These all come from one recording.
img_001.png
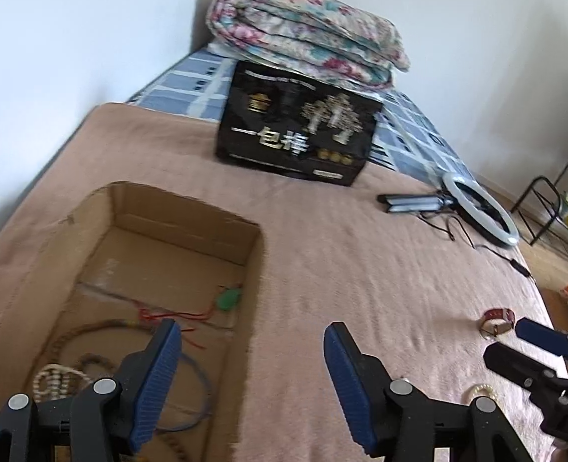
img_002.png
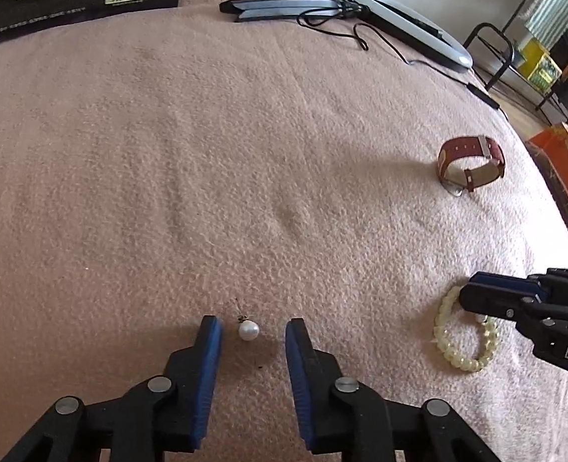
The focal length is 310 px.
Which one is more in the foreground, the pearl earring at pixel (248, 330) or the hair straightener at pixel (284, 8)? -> the pearl earring
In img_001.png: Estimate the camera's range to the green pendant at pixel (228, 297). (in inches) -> approximately 11.0 inches
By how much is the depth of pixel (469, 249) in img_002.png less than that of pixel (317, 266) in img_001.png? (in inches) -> 6.3 inches
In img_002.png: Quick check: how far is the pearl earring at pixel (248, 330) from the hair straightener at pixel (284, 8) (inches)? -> approximately 12.9 inches
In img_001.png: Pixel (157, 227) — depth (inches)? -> approximately 11.5 inches
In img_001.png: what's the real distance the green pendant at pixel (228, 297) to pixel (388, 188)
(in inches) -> approximately 15.2 inches
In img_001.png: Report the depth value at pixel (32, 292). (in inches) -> approximately 6.8 inches
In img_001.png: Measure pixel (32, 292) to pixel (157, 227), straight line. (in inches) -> approximately 5.7 inches
